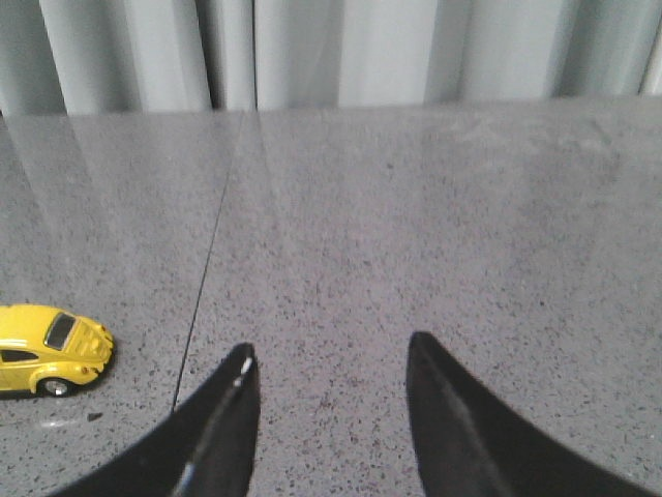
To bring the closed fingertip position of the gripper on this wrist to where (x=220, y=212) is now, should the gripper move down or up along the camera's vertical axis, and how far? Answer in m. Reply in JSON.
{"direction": "up", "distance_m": 0.053}

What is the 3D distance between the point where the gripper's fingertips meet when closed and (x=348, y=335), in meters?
0.214

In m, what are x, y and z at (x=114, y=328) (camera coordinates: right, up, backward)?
(-0.141, -0.061, -0.338)

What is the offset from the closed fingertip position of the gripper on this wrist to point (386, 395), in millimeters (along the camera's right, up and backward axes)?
(30, -58, -173)

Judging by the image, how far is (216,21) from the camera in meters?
0.632

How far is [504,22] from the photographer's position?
0.652 metres

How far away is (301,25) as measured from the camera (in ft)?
2.112

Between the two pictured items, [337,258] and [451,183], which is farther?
[451,183]

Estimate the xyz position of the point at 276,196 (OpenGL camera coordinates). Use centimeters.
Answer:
(-4.9, 3.8, -48.2)

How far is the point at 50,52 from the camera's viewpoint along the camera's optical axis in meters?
0.670

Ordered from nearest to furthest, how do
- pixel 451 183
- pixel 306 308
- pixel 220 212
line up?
pixel 306 308 → pixel 220 212 → pixel 451 183

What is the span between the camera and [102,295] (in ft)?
1.199

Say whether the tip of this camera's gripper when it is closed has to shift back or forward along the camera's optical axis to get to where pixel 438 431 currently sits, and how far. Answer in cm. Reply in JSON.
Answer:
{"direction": "back", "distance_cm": 2.8}

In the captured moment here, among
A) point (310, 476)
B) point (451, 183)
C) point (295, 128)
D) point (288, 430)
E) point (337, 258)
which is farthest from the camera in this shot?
point (295, 128)

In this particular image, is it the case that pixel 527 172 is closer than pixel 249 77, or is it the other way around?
pixel 527 172

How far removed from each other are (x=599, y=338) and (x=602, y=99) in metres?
0.484

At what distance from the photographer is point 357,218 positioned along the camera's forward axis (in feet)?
1.461

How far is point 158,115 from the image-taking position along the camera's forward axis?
66.3cm

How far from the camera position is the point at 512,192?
483 mm

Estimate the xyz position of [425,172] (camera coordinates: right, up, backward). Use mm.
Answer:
(100, 65, -520)

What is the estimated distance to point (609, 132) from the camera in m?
0.597

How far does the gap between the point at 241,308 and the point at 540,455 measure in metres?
0.298

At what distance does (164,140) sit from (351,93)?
261mm

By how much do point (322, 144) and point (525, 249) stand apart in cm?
26.5

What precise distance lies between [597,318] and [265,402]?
223 mm

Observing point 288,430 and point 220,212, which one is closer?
point 288,430

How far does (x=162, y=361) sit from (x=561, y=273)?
11.22 inches
